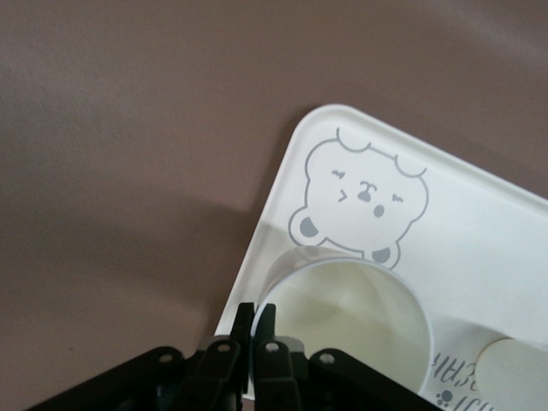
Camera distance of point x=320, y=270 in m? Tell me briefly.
In this image, the depth of point x=320, y=270 is roughly 0.219 m.
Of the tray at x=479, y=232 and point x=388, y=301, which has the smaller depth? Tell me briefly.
Between the tray at x=479, y=232 and point x=388, y=301, the one closer to the camera is point x=388, y=301.
